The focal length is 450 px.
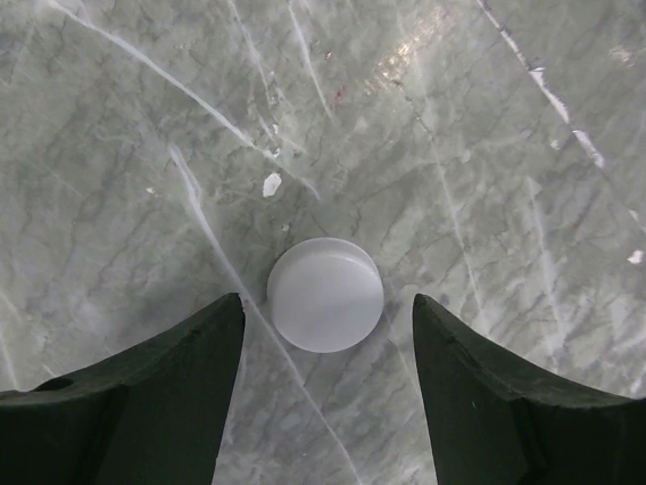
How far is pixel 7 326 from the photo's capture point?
0.16 metres

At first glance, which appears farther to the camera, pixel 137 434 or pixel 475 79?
pixel 475 79

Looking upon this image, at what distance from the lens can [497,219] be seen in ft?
0.52

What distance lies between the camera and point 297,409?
0.590ft

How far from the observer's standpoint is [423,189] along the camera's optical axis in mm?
151

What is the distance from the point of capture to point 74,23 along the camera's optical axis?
4.93 inches

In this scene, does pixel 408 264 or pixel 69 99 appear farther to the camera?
pixel 408 264

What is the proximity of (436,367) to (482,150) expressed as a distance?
7.9 cm

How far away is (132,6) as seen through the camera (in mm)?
125

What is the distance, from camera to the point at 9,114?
0.13 m

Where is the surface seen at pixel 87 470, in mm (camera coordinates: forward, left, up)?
(62, 33, -32)

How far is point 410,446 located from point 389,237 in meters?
0.10

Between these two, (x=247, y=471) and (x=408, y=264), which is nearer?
(x=408, y=264)

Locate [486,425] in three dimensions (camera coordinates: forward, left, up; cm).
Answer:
(6.7, -2.5, -2.8)

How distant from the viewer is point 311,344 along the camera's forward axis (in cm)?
16.1

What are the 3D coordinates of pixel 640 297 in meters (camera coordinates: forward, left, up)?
(0.175, -0.129, -0.022)

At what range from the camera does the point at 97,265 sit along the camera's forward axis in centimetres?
15.1

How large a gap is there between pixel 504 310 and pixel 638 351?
0.07m

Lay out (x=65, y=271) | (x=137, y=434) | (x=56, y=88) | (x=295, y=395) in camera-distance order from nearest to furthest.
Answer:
(x=137, y=434), (x=56, y=88), (x=65, y=271), (x=295, y=395)

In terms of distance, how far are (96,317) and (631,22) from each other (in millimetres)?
202

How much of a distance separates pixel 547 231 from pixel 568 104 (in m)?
0.04

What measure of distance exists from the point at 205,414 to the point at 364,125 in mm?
95

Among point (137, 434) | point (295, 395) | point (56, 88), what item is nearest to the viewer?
point (137, 434)
